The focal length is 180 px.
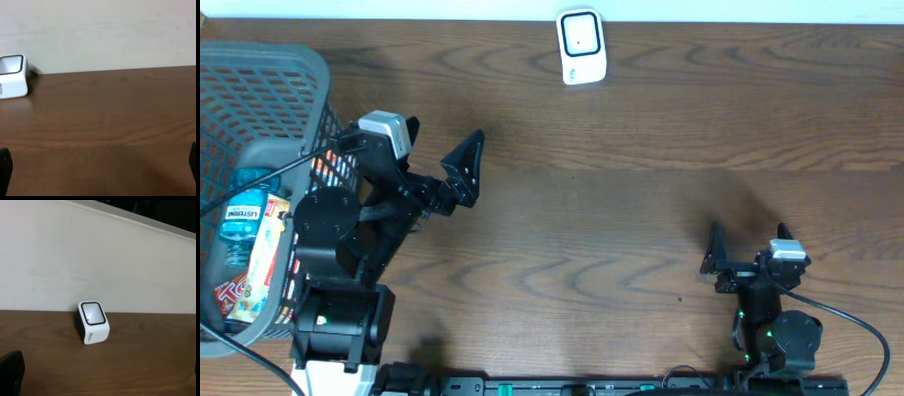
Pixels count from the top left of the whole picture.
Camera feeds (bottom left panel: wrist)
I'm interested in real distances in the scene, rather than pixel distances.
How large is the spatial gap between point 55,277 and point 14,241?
0.492 ft

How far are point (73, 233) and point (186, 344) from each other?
23.96 inches

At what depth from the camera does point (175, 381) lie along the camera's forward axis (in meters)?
0.540

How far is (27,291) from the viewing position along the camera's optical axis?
0.564m

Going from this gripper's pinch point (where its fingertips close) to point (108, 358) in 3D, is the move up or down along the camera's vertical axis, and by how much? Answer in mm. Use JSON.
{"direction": "down", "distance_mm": 151}

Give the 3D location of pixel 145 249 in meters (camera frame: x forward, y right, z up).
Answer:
(0.599, 0.162, 0.165)

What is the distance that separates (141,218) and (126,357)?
1.491 ft

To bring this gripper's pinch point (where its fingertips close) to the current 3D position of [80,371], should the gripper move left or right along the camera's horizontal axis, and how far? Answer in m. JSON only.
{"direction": "left", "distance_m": 0.050}

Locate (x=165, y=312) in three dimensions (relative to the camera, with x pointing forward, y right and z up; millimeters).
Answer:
(858, 336, -74)

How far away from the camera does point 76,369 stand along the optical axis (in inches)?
18.76

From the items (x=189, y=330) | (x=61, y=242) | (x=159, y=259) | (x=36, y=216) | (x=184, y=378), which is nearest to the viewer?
(x=36, y=216)

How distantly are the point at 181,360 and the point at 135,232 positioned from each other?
1.561 feet

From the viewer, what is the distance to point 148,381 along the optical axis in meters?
0.512

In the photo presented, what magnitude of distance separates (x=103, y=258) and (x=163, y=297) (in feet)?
1.205

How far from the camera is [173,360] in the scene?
612 millimetres

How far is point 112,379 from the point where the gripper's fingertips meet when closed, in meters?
0.433

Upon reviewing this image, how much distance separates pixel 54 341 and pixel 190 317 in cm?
71.9

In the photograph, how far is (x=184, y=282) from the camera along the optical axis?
76.0 cm

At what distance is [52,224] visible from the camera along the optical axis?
469 mm

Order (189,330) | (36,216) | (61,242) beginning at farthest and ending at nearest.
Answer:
1. (189,330)
2. (61,242)
3. (36,216)

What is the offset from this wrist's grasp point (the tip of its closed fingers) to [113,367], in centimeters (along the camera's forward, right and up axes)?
(42.2, 4.4, -17.0)

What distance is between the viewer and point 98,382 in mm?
465

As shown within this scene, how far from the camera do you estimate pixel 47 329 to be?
1.838 feet

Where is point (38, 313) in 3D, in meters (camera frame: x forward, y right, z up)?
(0.604, -0.199, -0.054)

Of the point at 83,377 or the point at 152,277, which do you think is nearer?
the point at 83,377

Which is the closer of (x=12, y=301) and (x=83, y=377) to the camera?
(x=83, y=377)

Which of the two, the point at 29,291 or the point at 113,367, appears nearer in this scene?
the point at 113,367
